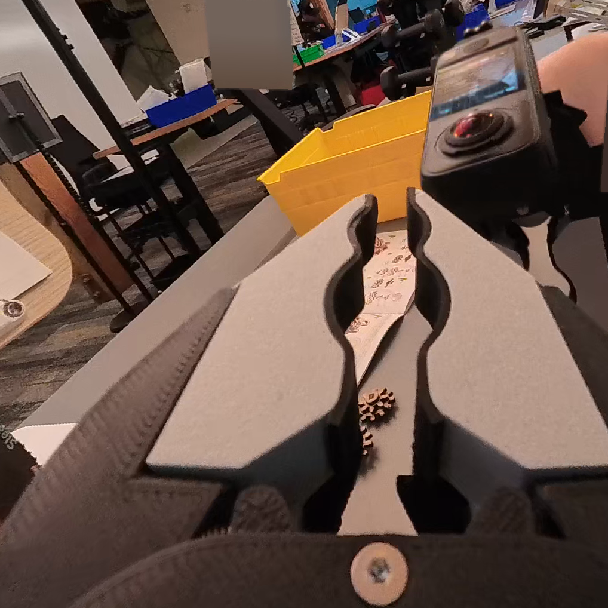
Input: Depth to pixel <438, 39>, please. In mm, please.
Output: 1029 mm.
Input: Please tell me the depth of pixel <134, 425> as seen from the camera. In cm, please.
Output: 7.9 cm.
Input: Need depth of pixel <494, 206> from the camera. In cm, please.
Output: 14.8 cm.
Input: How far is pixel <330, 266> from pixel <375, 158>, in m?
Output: 0.466 m.
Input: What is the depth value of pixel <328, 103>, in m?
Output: 4.723 m.
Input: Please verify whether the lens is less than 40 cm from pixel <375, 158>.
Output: No.
